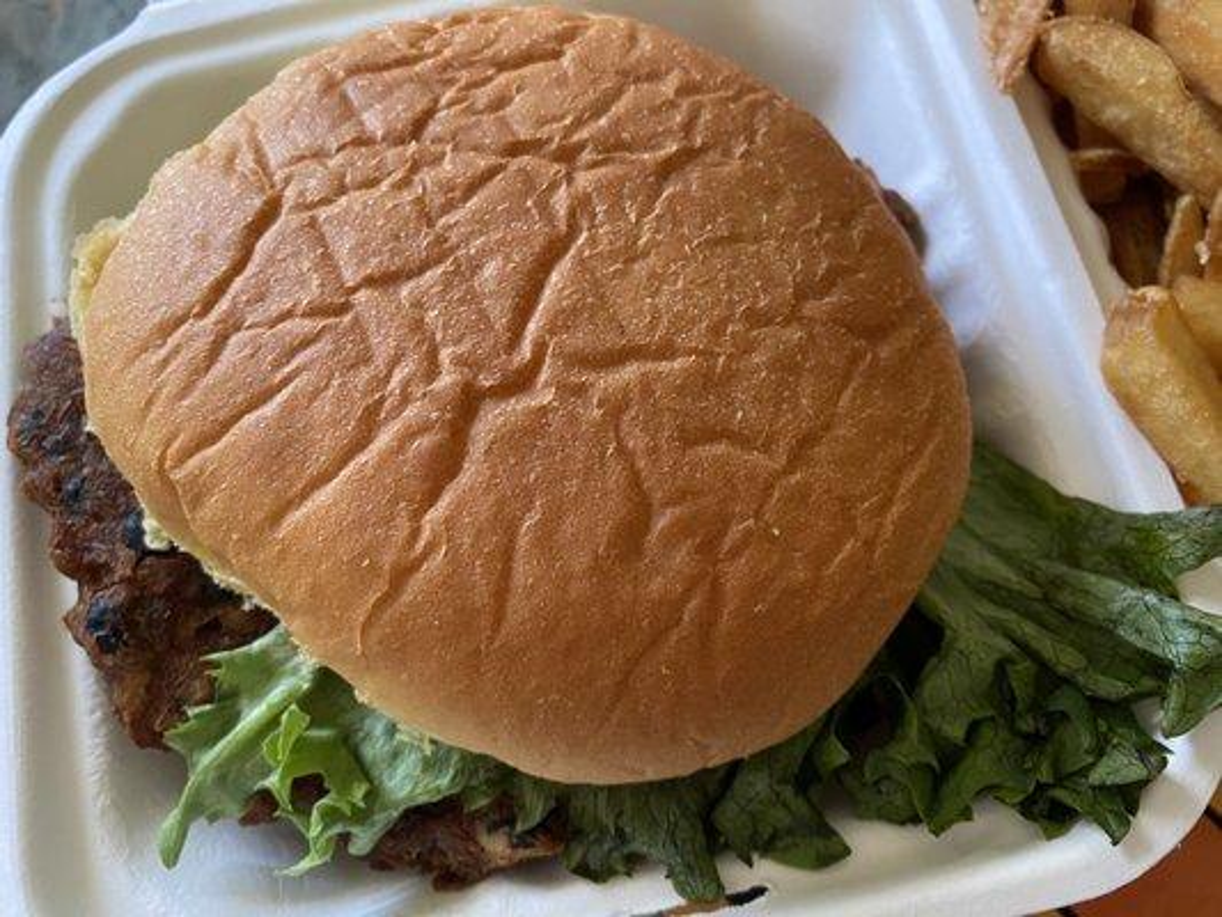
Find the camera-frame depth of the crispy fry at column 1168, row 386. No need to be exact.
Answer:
about 11in
